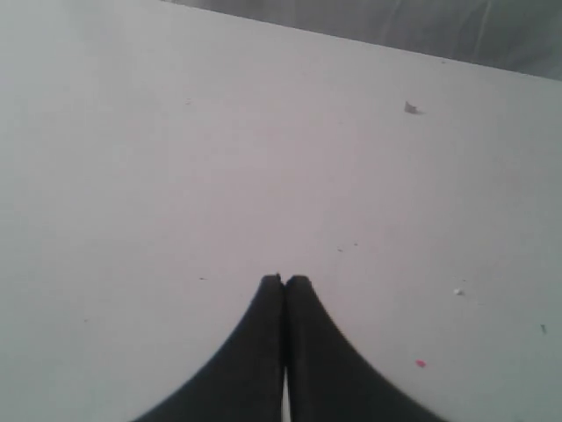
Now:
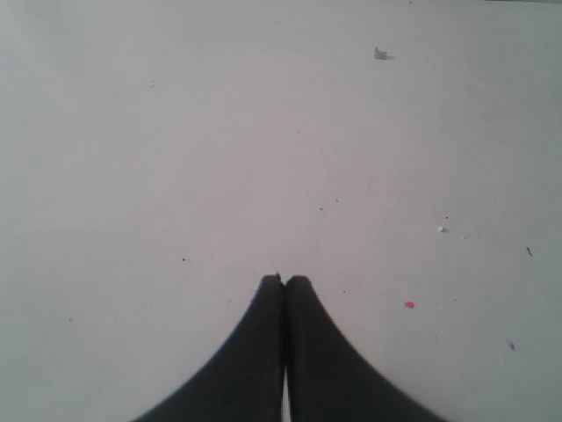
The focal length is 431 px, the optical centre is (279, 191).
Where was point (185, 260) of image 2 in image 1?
[202, 282]
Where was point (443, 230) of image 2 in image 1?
[460, 293]
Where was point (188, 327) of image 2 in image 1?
[197, 351]
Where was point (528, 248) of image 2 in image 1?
[542, 326]
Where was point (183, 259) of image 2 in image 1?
[200, 281]
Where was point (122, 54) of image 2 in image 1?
[162, 69]
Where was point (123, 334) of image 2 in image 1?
[133, 347]
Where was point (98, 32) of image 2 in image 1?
[142, 43]
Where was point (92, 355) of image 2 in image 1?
[100, 364]
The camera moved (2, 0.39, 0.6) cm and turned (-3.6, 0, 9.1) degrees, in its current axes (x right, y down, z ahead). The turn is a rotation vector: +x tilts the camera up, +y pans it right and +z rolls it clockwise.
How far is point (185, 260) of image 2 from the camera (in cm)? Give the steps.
Same point in image 1: (202, 282)
Lens distortion: small
Without the rotation = (202, 282) rotated by (3.6, 0, -9.1) degrees = (216, 265)
Disparity in x = 216 − 185 = 31 px
Pixels from centre = 216 − 279 = -63 px
Depth = (focal length × move right − pixels from centre × move ahead) / disparity = (431 × 2 − (-63) × 0.6) / 31 = (862 − (-37.8)) / 31 = 899.8 / 31 = 29.0 cm
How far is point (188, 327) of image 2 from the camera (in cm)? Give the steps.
Same point in image 1: (197, 351)
Lens distortion: small
Without the rotation = (197, 351) rotated by (3.6, 0, -9.1) degrees = (222, 332)
Disparity in x = 222 − 188 = 34 px
Pixels from centre = 222 − 279 = -57 px
Depth = (focal length × move right − pixels from centre × move ahead) / disparity = (431 × 2 − (-57) × 0.6) / 34 = (862 − (-34.2)) / 34 = 896.2 / 34 = 26.4 cm
